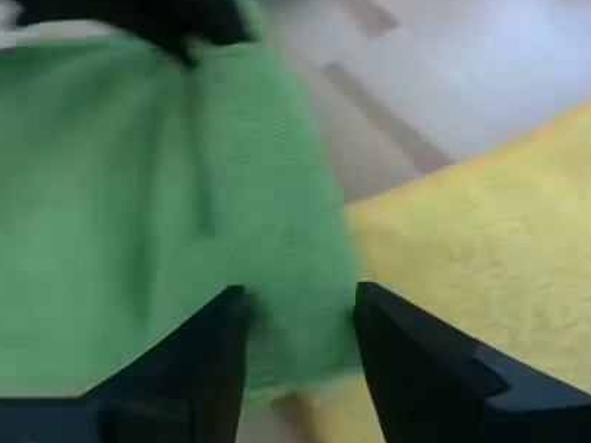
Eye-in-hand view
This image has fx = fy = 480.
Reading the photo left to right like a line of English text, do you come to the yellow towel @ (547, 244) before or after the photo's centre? After.
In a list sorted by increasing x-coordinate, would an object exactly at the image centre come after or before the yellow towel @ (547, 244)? Before.
